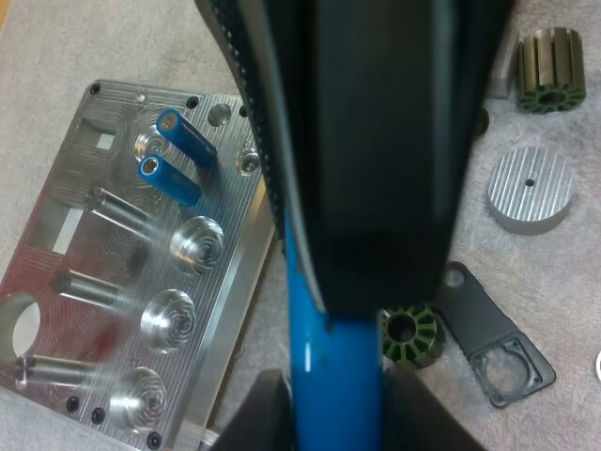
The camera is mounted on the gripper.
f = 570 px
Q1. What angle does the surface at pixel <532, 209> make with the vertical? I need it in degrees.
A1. About 89°

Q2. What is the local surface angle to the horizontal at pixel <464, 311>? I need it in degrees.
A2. About 3°

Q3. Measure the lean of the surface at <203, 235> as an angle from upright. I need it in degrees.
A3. About 79°

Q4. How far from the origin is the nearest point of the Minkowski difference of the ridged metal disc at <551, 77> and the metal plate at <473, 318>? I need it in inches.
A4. About 4 inches

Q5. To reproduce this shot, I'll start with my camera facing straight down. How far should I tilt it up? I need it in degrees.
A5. About 28°

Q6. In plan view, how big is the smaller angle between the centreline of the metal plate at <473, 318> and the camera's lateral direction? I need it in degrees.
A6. About 64°

